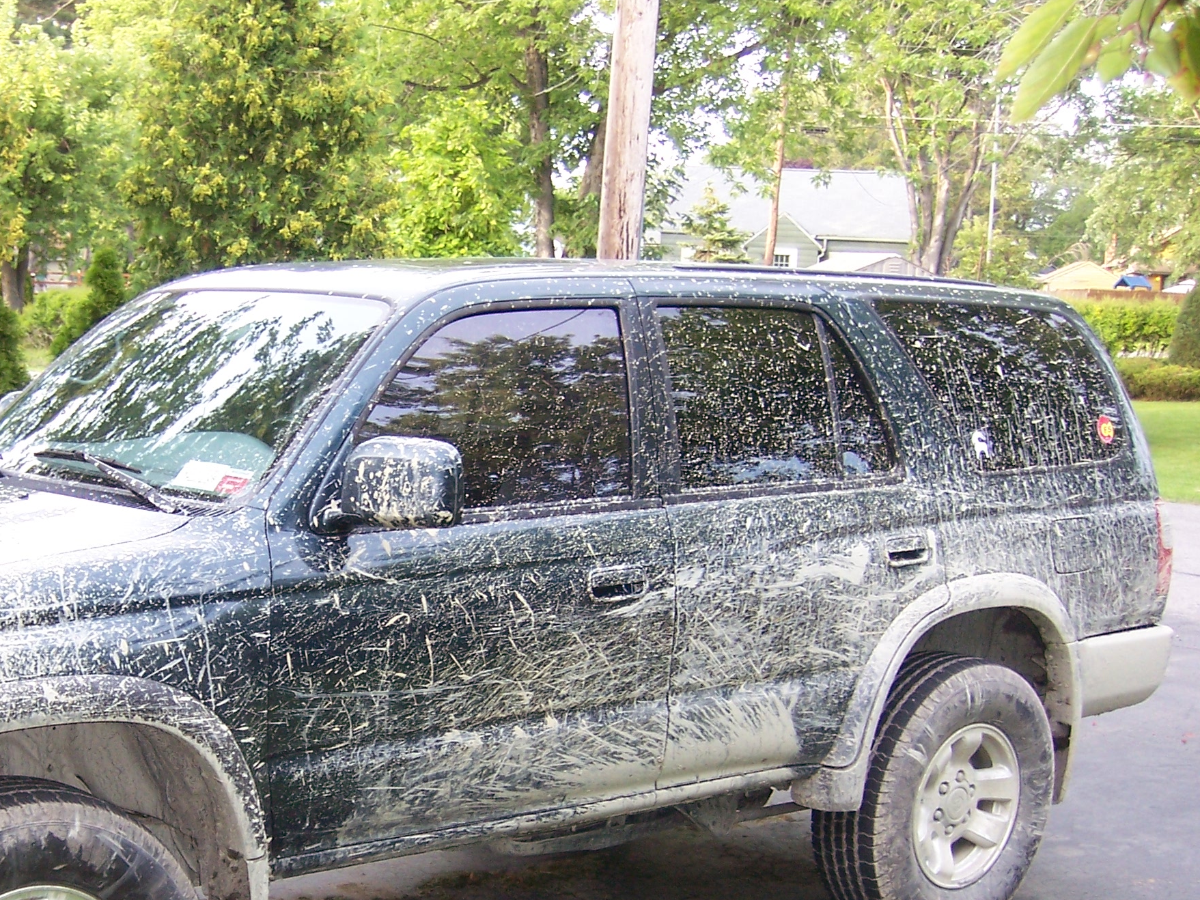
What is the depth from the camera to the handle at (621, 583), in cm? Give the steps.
Edge pixels: (588, 586), (647, 579)
Physical size parallel to the image plane ≈ 13.2 cm
Size in the image = √((647 − 588)² + (586 − 579)²) = 59 px
Focal length ≈ 1830 px
Distance from the camera = focal length × physical size / size in the image = 1830 × 13.2 / 59 = 409.4 cm
